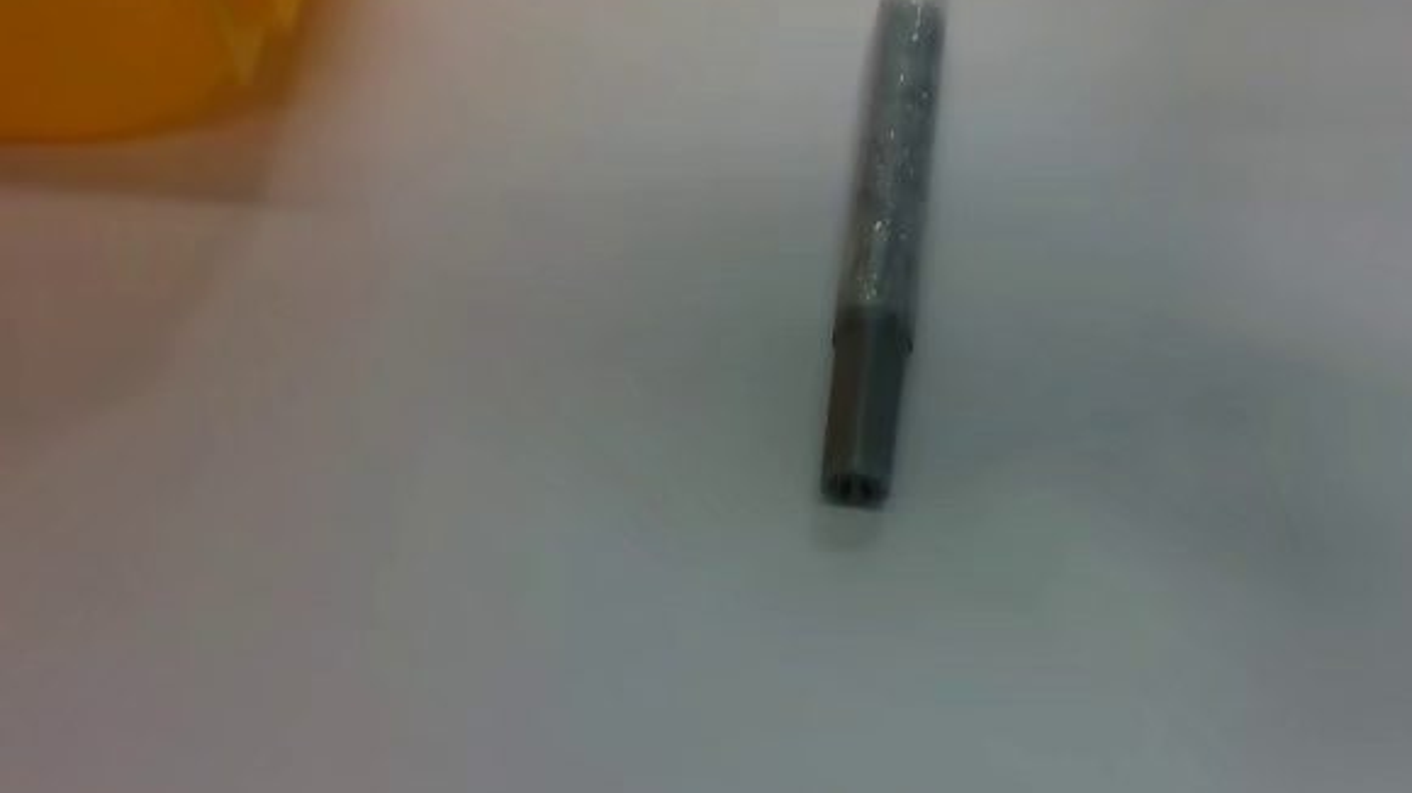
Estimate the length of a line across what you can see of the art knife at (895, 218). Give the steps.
Actual size ≈ 1.5 cm
Edge pixels: (849, 214), (926, 222)
Size in the image = √((926 - 849)² + (222 - 214)²) = 77 px
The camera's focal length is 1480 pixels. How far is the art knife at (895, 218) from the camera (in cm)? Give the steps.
Distance from the camera = focal length · actual size / size in the image = 1480 · 1.5 / 77 = 28.8 cm
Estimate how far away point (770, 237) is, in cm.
27.9
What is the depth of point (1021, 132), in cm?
29.3
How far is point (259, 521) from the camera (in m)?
0.247
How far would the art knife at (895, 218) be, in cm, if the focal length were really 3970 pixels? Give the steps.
Distance from the camera = focal length · actual size / size in the image = 3970 · 1.5 / 77 = 77.3 cm
